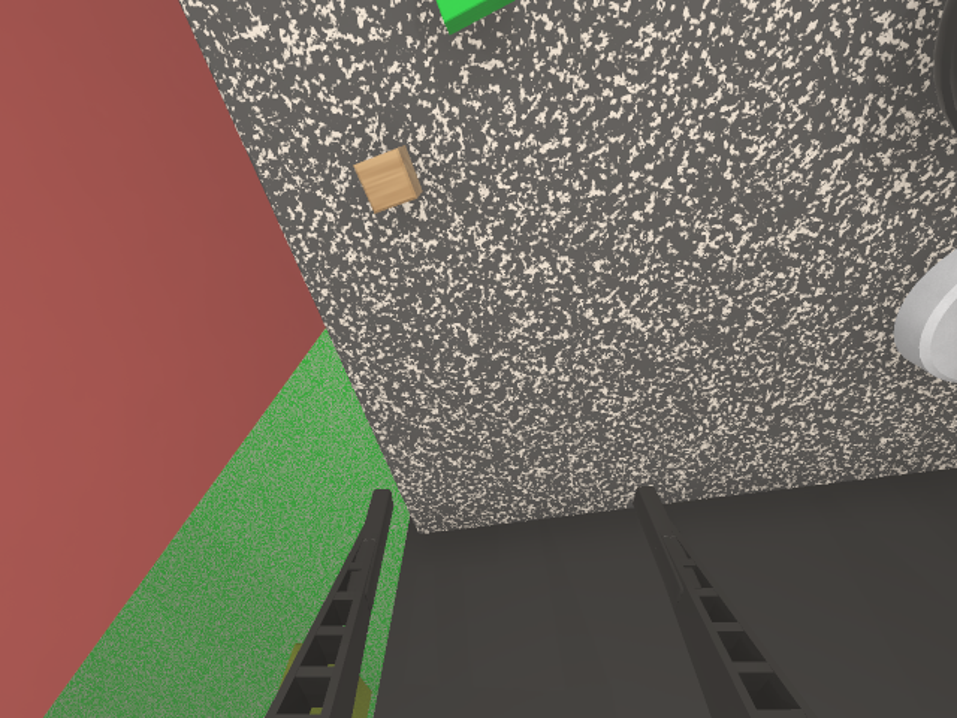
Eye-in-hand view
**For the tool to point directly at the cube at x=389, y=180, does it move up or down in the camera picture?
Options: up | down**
up

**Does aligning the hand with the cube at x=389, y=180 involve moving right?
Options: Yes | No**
No

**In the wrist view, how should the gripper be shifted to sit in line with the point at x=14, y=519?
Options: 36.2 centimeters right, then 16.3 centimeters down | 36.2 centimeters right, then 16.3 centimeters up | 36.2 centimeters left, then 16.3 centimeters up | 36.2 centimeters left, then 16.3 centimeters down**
36.2 centimeters left, then 16.3 centimeters down

